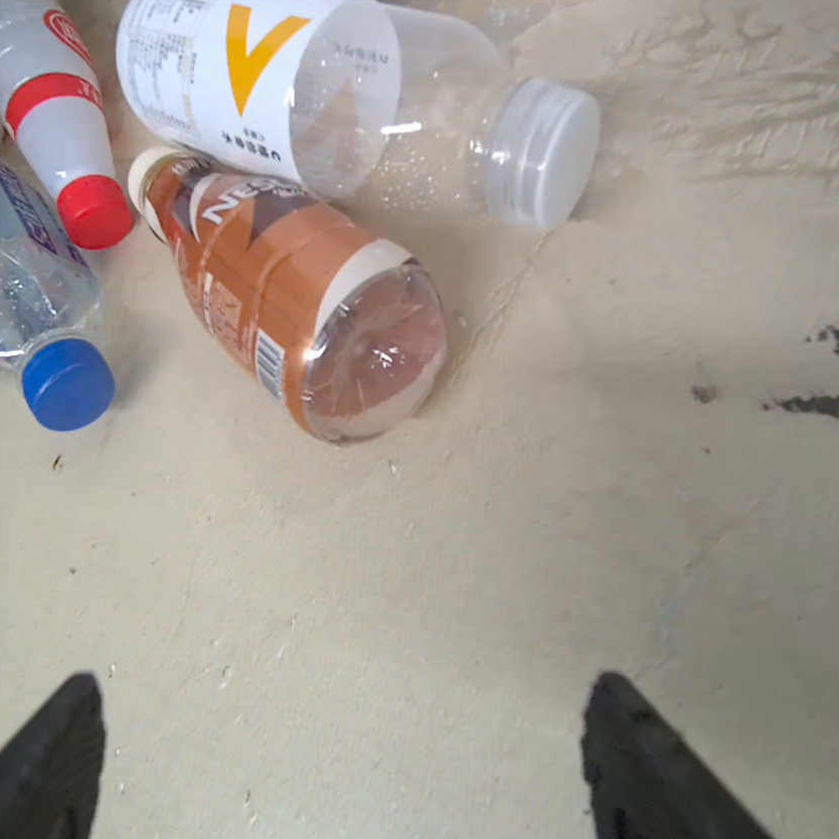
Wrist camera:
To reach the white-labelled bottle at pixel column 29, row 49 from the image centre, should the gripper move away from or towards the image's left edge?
towards
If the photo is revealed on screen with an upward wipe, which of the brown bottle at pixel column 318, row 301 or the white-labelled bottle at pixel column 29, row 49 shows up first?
the brown bottle
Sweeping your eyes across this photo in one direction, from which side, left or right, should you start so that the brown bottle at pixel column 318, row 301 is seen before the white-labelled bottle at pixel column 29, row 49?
right
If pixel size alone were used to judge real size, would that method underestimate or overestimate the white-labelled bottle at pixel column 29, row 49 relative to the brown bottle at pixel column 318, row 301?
underestimate
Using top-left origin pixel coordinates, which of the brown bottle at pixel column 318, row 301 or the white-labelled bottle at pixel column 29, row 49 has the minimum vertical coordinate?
the white-labelled bottle
